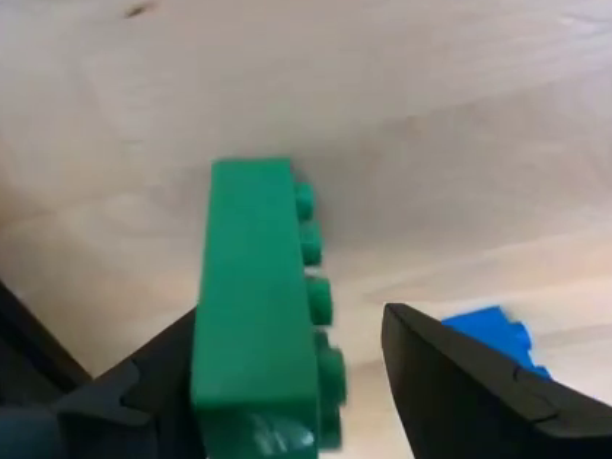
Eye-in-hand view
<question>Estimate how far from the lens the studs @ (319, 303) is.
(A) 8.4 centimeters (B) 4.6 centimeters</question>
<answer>A</answer>
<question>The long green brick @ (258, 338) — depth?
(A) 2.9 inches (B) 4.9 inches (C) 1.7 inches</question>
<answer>A</answer>
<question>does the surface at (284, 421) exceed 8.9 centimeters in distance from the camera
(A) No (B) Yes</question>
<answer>A</answer>
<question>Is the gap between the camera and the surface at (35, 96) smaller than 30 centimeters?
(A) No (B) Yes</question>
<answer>B</answer>
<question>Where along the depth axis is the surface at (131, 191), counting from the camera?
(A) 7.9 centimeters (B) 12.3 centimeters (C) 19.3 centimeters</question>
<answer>B</answer>
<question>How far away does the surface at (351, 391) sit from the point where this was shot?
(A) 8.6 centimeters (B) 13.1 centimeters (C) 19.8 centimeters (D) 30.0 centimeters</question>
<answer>C</answer>
